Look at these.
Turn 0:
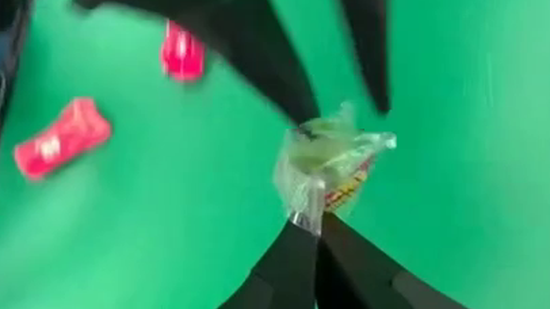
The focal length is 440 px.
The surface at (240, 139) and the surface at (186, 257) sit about 92 mm from each other.
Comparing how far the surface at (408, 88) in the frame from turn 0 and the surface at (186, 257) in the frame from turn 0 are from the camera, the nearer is the surface at (408, 88) in the frame from turn 0.
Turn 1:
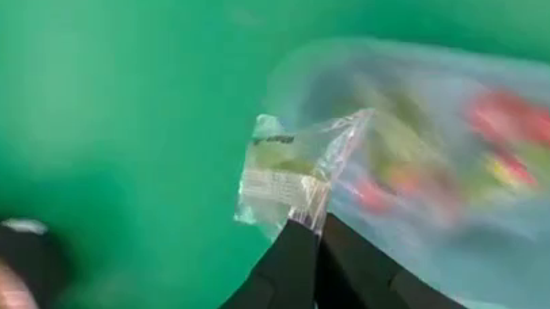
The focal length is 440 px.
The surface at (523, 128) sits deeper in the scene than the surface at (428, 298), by 144 mm.
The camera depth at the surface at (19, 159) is 308 mm.
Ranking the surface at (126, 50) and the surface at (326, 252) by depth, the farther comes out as the surface at (126, 50).
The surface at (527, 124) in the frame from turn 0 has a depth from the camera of 242 mm.
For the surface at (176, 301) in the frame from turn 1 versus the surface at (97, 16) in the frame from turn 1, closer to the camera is the surface at (97, 16) in the frame from turn 1.
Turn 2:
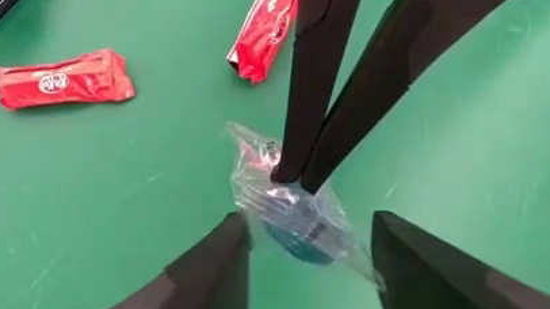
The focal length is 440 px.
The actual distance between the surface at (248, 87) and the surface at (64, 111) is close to 125 mm.
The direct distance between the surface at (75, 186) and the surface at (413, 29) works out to 249 mm.
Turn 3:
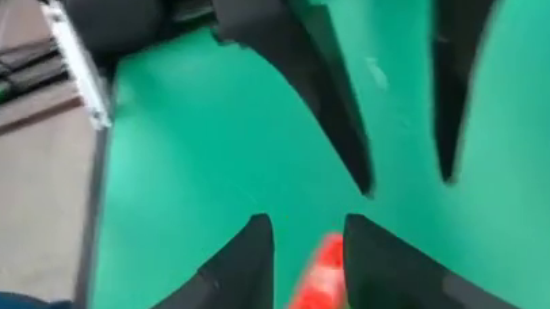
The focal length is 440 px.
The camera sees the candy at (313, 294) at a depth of 314 mm.
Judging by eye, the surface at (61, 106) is 1967 mm from the camera.
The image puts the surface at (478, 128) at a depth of 348 mm.
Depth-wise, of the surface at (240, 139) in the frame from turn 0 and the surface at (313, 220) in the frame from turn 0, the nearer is the surface at (313, 220) in the frame from turn 0.
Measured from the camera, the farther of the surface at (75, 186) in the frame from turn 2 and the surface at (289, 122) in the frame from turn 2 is the surface at (75, 186) in the frame from turn 2.
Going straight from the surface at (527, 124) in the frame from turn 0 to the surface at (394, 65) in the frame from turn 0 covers 80 mm.
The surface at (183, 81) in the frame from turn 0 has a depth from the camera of 323 mm.
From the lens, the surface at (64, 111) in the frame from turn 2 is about 293 mm away.
